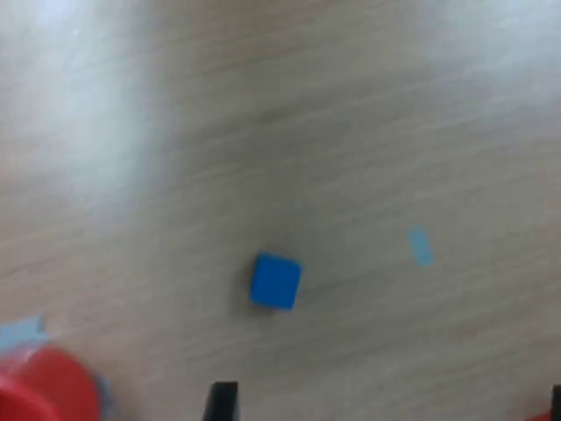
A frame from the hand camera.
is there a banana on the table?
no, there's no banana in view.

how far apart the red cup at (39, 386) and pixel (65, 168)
12.6 centimeters

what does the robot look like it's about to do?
it seems to be getting ready to pick up a small blue block from the table.

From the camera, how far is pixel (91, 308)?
33.0 centimeters

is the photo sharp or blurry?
it's fairly blurry, with soft edges all over.

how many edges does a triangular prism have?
nine edges

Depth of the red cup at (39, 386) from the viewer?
26.5 centimeters

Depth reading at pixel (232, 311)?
33.6 centimeters

